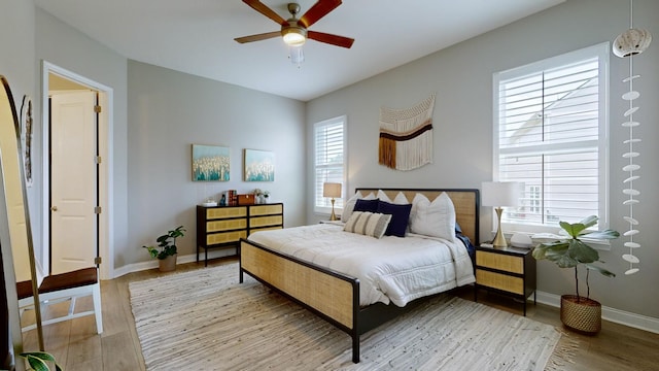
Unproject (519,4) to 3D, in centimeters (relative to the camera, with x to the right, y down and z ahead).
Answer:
(189, -180, 282)

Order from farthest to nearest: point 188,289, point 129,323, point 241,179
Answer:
point 241,179, point 188,289, point 129,323

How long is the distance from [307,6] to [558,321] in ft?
12.5

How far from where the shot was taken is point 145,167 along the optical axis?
4.26m

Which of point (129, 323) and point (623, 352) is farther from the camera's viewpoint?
point (129, 323)

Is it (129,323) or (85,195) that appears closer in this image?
(129,323)

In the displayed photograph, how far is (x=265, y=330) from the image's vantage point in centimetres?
244

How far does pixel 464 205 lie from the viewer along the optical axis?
3494mm

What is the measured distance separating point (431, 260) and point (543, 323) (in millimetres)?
1105

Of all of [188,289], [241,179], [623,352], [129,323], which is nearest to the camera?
[623,352]

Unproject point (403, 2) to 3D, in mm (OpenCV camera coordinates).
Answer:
(721, -1790, 2777)

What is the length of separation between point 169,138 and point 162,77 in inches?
36.5

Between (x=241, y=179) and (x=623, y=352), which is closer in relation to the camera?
(x=623, y=352)

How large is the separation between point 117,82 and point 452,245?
4782 mm

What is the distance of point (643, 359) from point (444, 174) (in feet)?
7.73

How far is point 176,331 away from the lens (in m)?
2.43

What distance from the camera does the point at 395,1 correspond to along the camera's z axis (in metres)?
2.77

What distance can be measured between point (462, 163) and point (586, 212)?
4.23 feet

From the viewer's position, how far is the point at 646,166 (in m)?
2.40

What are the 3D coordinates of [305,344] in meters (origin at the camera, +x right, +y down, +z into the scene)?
(-0.19, 1.24, 2.22)

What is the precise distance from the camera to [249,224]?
16.0 feet

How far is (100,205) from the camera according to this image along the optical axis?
379 cm

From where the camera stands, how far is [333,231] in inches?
144
